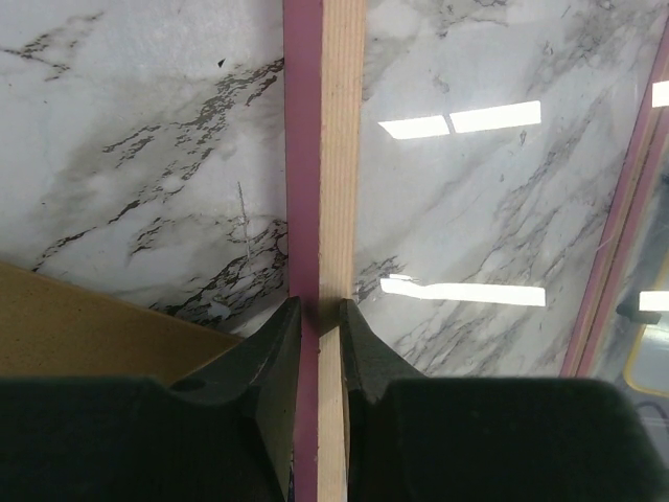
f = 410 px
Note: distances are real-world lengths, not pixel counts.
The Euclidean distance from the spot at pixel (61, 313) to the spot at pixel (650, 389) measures 604 mm.
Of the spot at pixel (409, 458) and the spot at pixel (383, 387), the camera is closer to the spot at pixel (409, 458).
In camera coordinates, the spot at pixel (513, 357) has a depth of 322 mm.
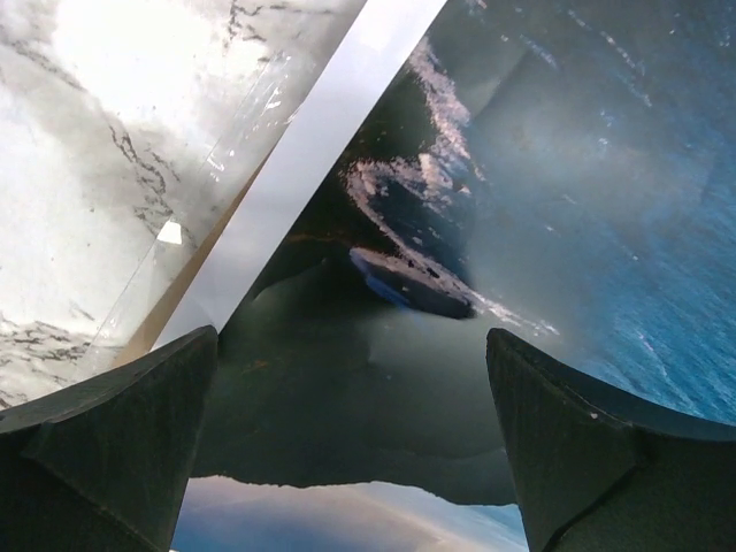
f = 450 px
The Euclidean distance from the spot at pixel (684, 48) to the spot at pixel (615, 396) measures 108 mm.
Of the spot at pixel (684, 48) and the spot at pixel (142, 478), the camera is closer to the spot at pixel (142, 478).
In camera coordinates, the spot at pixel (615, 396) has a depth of 88 mm.
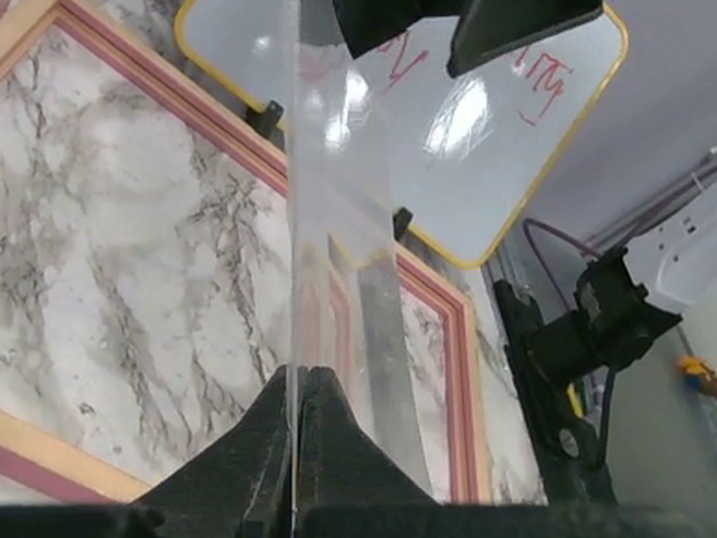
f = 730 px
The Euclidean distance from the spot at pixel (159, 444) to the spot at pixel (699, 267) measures 466 mm.
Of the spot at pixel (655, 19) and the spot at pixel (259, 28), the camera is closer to the spot at pixel (259, 28).
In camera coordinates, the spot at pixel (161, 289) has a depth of 436 mm.
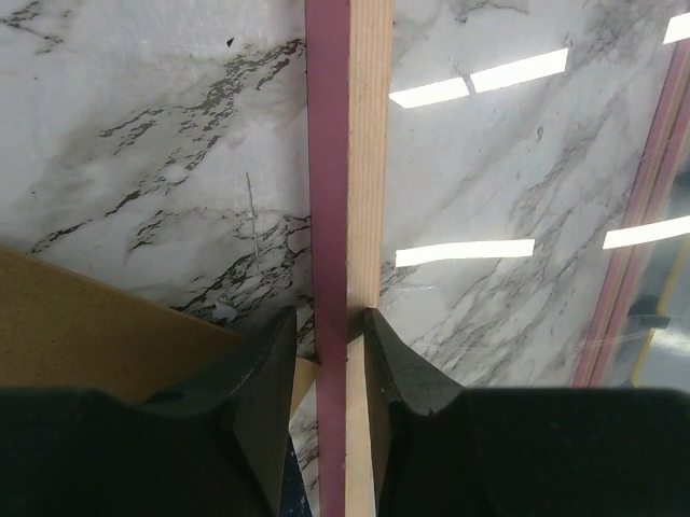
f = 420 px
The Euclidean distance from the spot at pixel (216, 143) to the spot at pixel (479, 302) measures 177 mm.
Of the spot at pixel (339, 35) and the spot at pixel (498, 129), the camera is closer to the spot at pixel (339, 35).
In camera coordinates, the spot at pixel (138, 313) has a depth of 117 mm.
